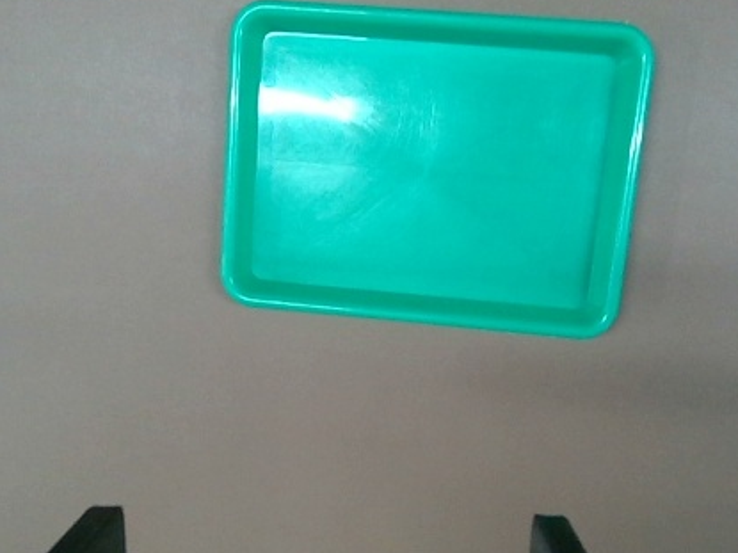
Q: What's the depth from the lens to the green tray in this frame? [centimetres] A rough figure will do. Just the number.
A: 59
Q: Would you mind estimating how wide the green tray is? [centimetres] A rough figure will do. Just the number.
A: 34
